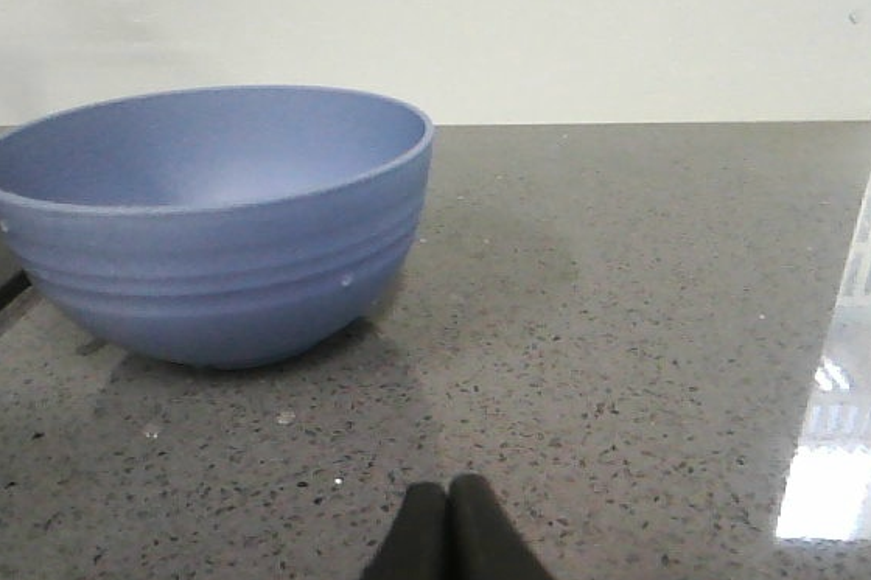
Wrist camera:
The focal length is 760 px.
**Question:** Quick check: the bowl wider than 20 cm? Format: JSON
**Answer:** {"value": false}

**Question:** Tell me the distance from the viewpoint to the bowl. Measure in cm. Format: JSON
**Answer:** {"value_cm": 19.9}

